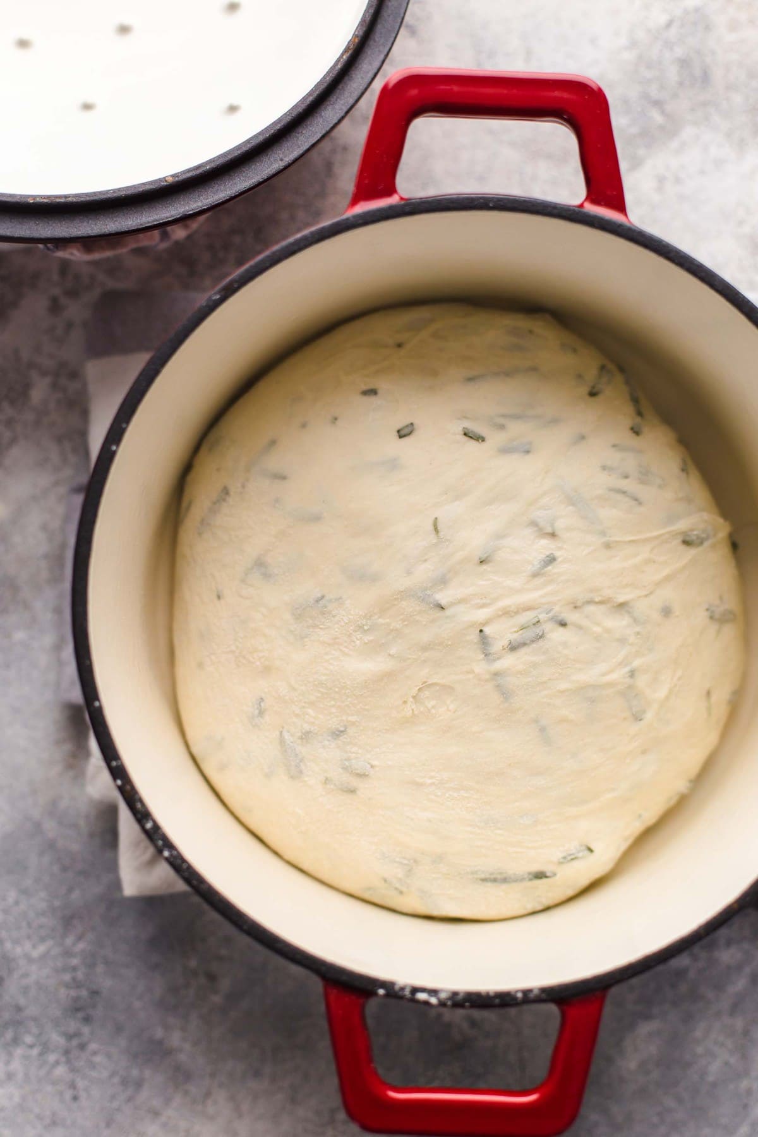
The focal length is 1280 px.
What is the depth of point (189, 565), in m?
0.46
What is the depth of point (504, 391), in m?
0.44
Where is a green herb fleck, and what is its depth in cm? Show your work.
Position in the image: (514, 877)
Edges: (476, 878), (554, 875)
Apparent size = √((554 − 476)² + (878 − 875)²) = 78 px
Real size ≈ 2.7 cm
Distance = focal length × real size / apparent size = 1280 × 2.7 / 78 = 44.3 cm
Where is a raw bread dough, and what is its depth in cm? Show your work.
Position in the image: (451, 613)
Edges: (406, 308), (497, 918)
Apparent size = √((497 − 406)² + (918 − 308)²) = 617 px
Real size ≈ 21.0 cm
Distance = focal length × real size / apparent size = 1280 × 21.0 / 617 = 43.6 cm
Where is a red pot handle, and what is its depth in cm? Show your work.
Position in the image: (491, 103)
Edges: (371, 122), (611, 129)
Apparent size = √((611 − 371)² + (129 − 122)²) = 240 px
Real size ≈ 7.3 cm
Distance = focal length × real size / apparent size = 1280 × 7.3 / 240 = 38.9 cm
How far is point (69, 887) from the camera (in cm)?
50.7
